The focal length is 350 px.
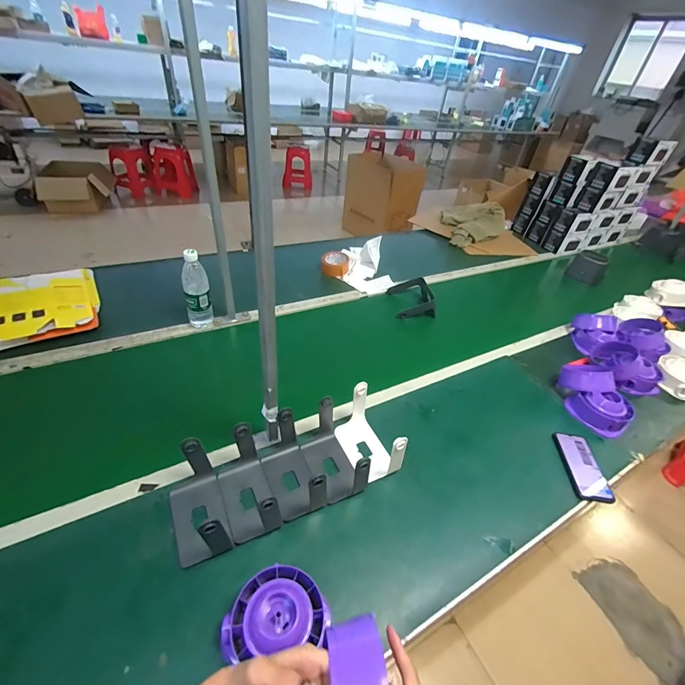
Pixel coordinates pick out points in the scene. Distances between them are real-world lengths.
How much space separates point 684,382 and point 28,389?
6.104ft

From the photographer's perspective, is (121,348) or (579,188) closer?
(121,348)

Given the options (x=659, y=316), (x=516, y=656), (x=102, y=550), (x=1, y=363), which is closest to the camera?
(x=102, y=550)

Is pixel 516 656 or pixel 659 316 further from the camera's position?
pixel 659 316

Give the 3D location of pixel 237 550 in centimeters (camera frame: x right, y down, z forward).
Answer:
(-17.8, 35.3, 59.2)

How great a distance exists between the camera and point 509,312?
7.417 ft

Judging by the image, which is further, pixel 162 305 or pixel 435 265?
pixel 435 265

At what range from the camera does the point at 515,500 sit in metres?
0.709

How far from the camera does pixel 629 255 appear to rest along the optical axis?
218.6 centimetres

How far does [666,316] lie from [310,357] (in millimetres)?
1440

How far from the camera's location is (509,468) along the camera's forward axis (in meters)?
0.760

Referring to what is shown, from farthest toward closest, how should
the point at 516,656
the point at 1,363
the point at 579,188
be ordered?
1. the point at 579,188
2. the point at 516,656
3. the point at 1,363

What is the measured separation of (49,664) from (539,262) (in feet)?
7.333

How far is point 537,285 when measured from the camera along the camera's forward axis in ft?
6.625

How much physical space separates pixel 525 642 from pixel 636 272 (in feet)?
7.054

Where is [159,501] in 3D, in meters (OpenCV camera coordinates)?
(-0.339, 0.295, 0.645)

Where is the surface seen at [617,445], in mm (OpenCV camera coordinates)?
(689, 259, 873)

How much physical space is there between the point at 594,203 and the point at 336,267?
139.6cm

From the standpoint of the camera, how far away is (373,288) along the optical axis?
1.345 meters

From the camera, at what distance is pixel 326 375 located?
1.355m

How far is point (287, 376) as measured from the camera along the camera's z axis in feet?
4.241

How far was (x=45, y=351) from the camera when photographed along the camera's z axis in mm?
922

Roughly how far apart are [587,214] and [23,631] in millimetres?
2360
